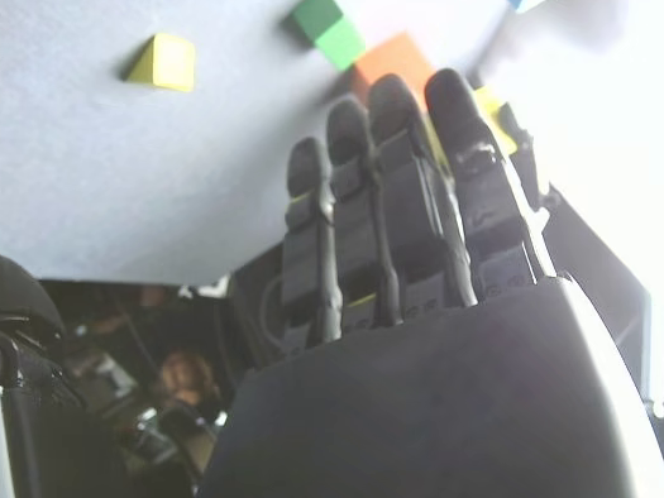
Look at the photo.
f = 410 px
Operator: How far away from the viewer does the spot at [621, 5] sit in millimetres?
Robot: 449 millimetres
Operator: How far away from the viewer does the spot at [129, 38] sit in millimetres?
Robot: 250 millimetres
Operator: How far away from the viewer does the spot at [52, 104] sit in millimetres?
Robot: 254 millimetres
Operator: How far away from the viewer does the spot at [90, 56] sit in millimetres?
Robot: 243 millimetres
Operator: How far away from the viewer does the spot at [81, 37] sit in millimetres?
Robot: 230 millimetres
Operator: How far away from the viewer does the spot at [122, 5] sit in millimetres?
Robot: 229 millimetres
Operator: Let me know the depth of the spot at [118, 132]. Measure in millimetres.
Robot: 309 millimetres
